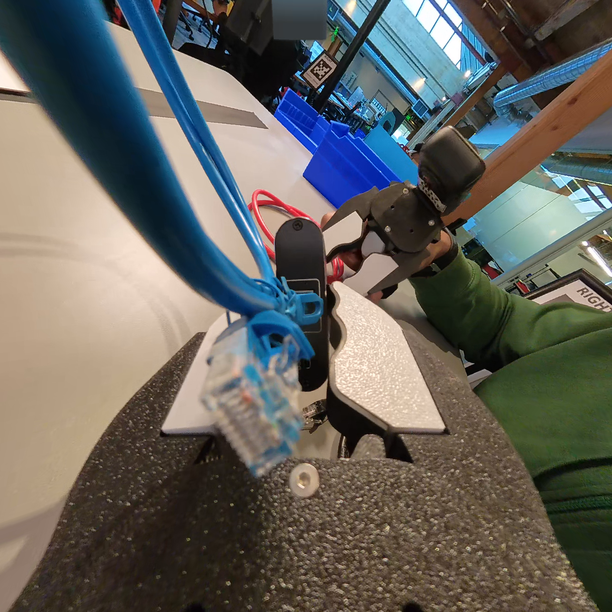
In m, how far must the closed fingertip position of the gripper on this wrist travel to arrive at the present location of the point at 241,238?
0.144

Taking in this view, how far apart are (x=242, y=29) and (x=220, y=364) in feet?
7.164

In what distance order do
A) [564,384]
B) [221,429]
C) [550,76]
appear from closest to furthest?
1. [221,429]
2. [564,384]
3. [550,76]

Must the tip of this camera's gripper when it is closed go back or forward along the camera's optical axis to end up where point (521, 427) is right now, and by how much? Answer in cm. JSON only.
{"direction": "forward", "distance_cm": 16.7}

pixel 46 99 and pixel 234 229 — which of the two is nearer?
pixel 46 99

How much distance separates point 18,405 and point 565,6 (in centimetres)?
585.9

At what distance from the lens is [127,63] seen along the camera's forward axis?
12.78 inches

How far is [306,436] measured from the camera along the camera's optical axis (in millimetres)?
174

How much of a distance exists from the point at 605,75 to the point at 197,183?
1.962 metres

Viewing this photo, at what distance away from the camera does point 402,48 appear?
4943 millimetres

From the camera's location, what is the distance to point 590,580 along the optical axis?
21.9cm

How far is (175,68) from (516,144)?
1914mm

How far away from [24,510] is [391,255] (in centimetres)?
27.1

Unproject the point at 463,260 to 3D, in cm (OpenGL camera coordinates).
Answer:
(20.9, 6.0, -34.1)

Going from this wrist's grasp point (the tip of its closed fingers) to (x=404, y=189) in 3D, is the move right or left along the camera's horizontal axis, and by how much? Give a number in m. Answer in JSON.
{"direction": "right", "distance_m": 0.097}

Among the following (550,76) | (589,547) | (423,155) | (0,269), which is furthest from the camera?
(550,76)

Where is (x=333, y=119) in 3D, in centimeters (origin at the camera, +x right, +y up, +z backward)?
(54.1, 361.4, -498.1)

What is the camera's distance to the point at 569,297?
0.687 m

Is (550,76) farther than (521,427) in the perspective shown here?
Yes

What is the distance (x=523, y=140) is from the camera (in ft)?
4.444

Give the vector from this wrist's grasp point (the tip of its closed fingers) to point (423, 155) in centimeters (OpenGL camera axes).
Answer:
(8.2, 9.5, -3.5)

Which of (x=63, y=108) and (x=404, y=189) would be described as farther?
(x=404, y=189)

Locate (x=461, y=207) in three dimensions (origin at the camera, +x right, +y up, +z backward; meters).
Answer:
(0.957, 0.603, -1.578)

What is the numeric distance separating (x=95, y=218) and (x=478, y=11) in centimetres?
681.0

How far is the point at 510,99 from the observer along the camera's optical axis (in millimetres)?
4233

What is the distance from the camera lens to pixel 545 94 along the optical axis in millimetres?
4161

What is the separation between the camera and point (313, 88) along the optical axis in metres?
2.386
